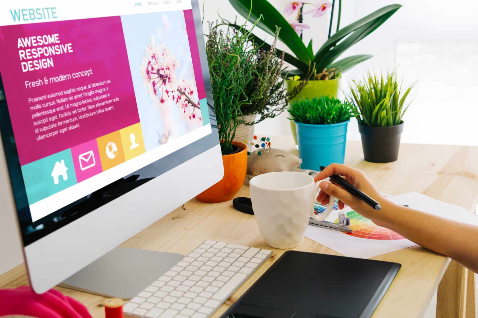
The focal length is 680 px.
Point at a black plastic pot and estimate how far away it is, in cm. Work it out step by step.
Pixel: (381, 142)
Endpoints: (362, 146), (399, 139)
Span in pixels = √((399 - 362)² + (146 - 139)²) = 38 px
Physical span ≈ 7.8 cm
Depth = focal length × physical span / span in pixels = 680 × 7.8 / 38 = 139.6 cm
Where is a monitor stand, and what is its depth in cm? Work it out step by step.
Pixel: (122, 272)
Endpoints: (59, 285), (183, 257)
Span in pixels = √((183 - 59)² + (285 - 257)²) = 127 px
Physical span ≈ 17.7 cm
Depth = focal length × physical span / span in pixels = 680 × 17.7 / 127 = 94.8 cm
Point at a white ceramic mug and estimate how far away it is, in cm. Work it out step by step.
Pixel: (284, 206)
Endpoints: (284, 171), (286, 247)
Span in pixels = √((286 - 284)² + (247 - 171)²) = 76 px
Physical span ≈ 11.0 cm
Depth = focal length × physical span / span in pixels = 680 × 11.0 / 76 = 98.4 cm
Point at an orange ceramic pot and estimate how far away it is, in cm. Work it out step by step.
Pixel: (229, 177)
Endpoints: (212, 202), (246, 146)
Span in pixels = √((246 - 212)² + (202 - 146)²) = 66 px
Physical span ≈ 11.4 cm
Depth = focal length × physical span / span in pixels = 680 × 11.4 / 66 = 117.5 cm
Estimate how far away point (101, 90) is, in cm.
85.3
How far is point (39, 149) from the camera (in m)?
0.787
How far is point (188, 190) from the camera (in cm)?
99.5
